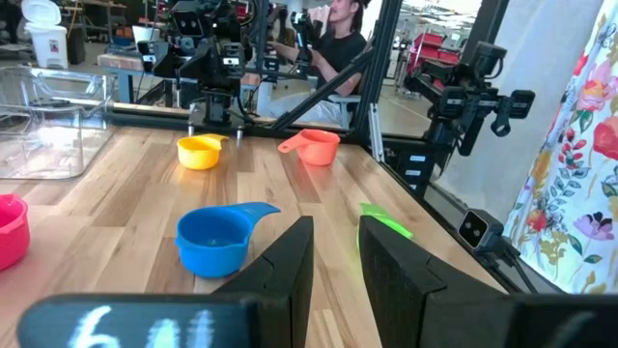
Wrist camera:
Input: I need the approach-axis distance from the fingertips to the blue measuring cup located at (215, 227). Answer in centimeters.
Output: 22.2 cm
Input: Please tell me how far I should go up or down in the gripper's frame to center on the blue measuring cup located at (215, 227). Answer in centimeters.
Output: 12.3 cm down
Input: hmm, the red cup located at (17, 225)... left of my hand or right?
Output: left
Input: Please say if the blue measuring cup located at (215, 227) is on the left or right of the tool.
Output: left
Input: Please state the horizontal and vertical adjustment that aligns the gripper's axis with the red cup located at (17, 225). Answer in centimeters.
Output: 27.8 cm left, 8.3 cm down
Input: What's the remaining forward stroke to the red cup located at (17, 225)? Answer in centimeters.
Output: 15.2 cm
